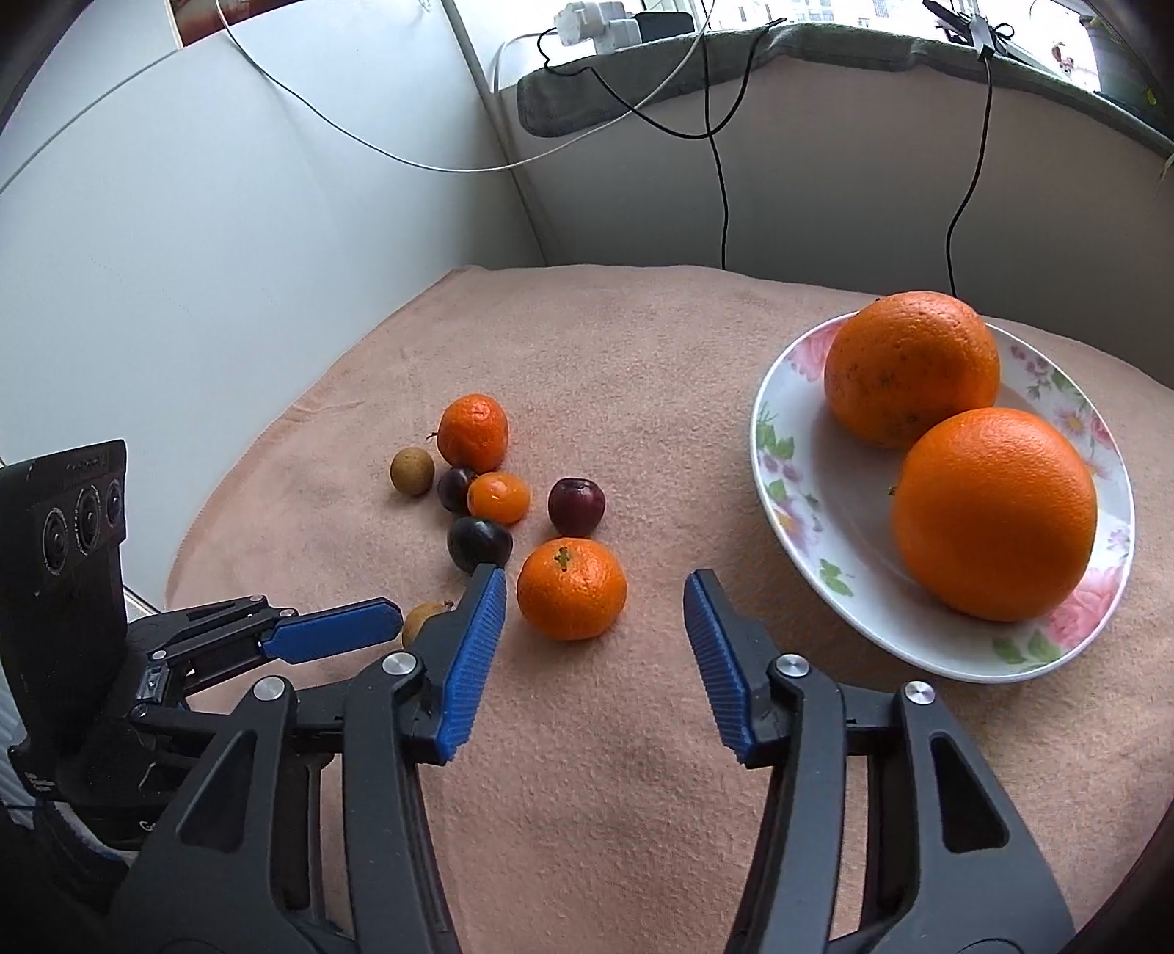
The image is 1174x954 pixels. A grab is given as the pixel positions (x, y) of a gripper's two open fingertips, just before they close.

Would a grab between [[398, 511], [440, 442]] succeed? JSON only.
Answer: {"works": true}

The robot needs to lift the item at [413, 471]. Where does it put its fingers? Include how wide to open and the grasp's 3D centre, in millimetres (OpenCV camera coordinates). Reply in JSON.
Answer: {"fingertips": [[401, 505], [429, 446]], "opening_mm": 42, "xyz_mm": [-95, 6, 235]}

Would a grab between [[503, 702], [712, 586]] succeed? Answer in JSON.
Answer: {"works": false, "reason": "slips"}

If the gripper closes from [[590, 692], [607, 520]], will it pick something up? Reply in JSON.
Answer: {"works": true}

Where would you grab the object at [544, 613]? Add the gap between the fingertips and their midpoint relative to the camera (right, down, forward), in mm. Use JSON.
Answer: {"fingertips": [[509, 646], [645, 553]], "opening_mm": 60, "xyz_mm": [-4, 49, 156]}

